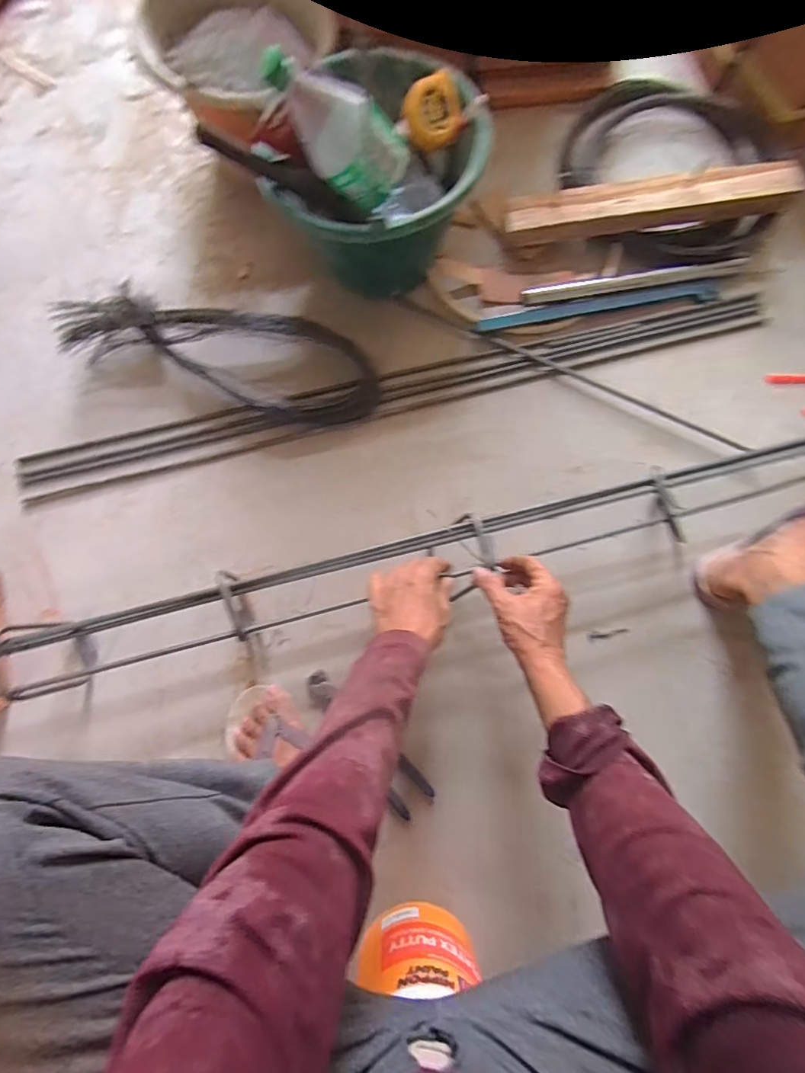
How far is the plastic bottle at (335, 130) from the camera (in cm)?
50.5
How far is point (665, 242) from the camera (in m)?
0.717
